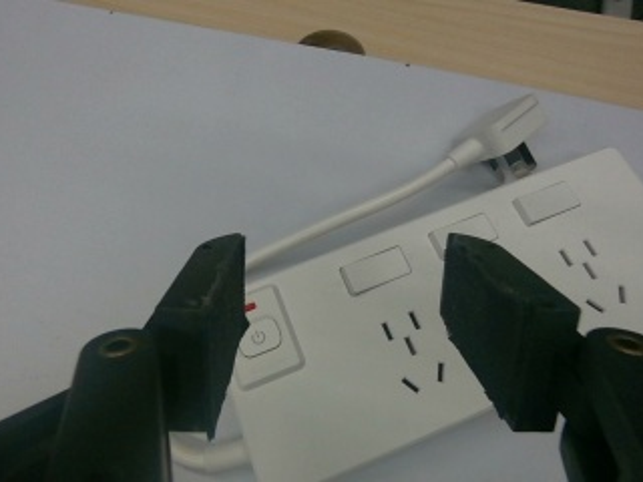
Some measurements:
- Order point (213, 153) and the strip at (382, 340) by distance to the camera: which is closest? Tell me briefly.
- Looks like the strip at (382, 340).
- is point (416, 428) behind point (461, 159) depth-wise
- no
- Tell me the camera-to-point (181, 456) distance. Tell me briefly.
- It's roughly 181 millimetres from the lens.
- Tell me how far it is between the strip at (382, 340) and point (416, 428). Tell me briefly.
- Around 36 millimetres.
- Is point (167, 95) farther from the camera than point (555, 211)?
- yes
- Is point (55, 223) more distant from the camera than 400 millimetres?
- no
